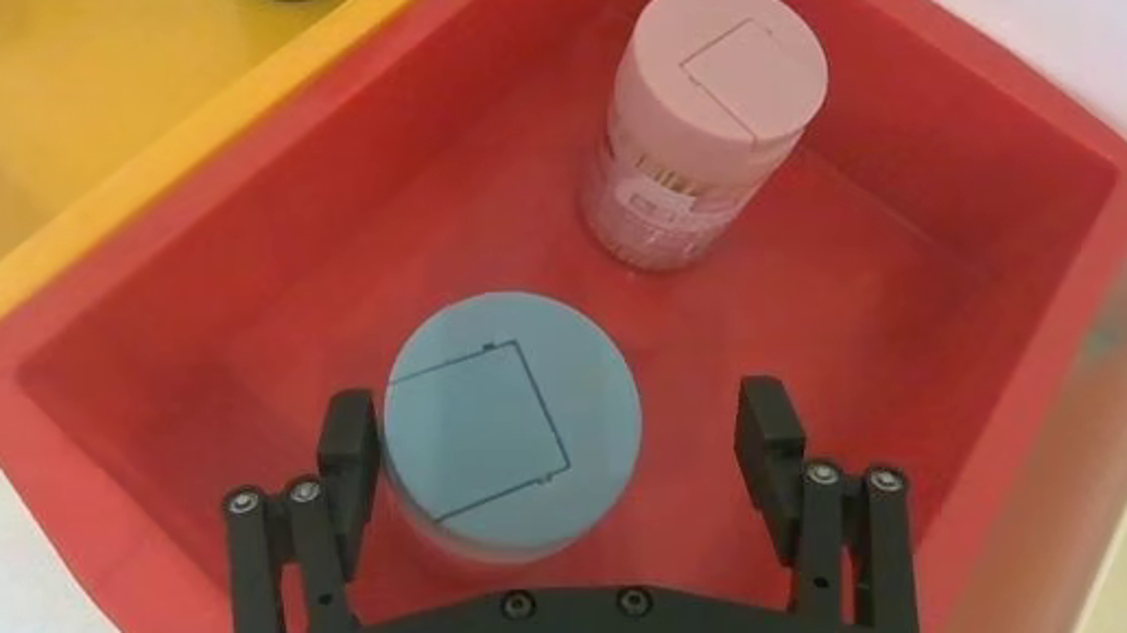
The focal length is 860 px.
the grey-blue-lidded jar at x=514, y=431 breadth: 4.9 centimeters
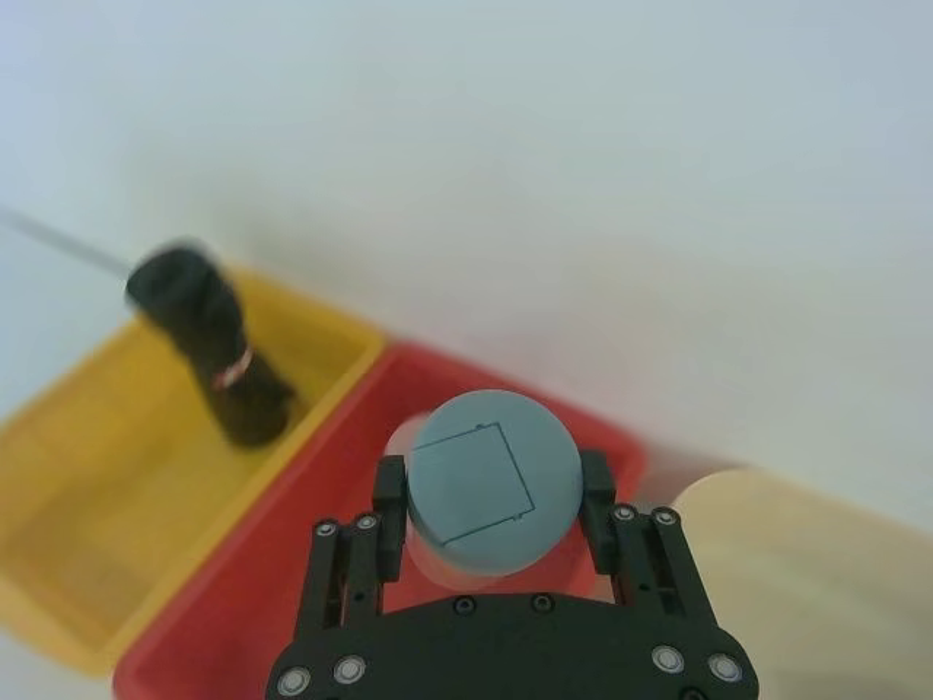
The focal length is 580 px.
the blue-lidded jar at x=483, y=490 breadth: 5.0 centimeters
